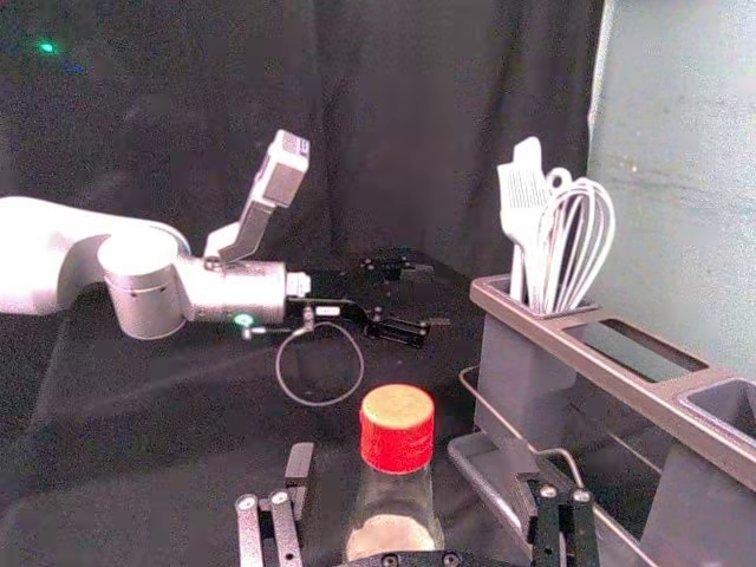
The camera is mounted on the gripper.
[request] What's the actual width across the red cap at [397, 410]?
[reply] I'd put it at 1.1 in.
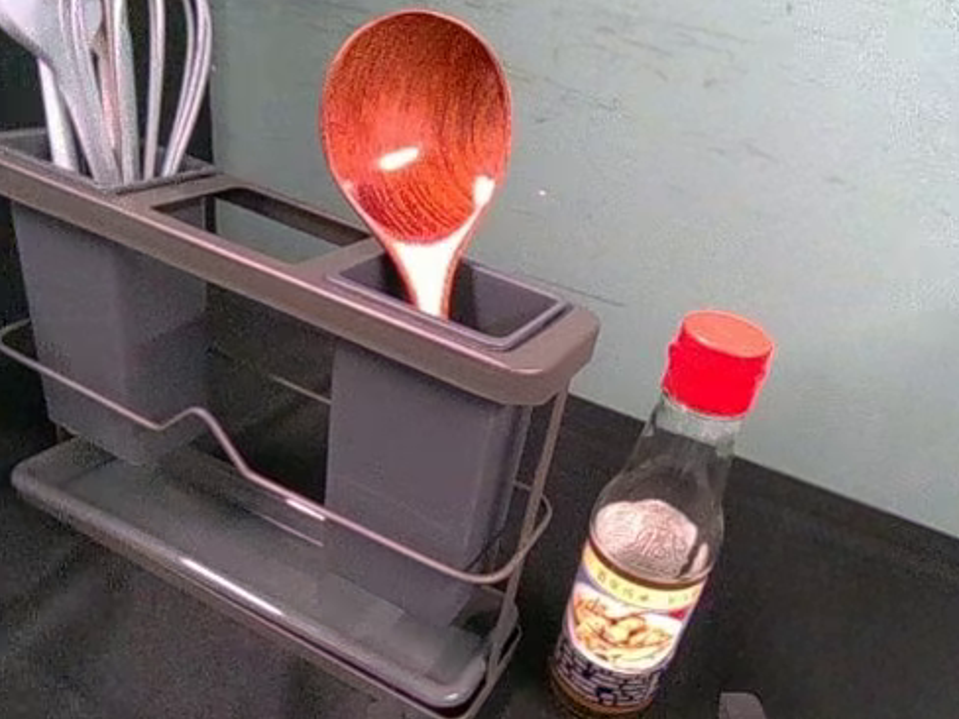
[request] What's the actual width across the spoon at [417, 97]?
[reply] I'd put it at 2.3 in.
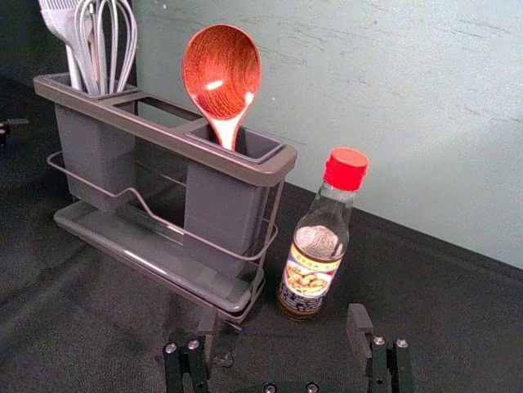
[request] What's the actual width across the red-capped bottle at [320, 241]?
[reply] I'd put it at 1.7 in.
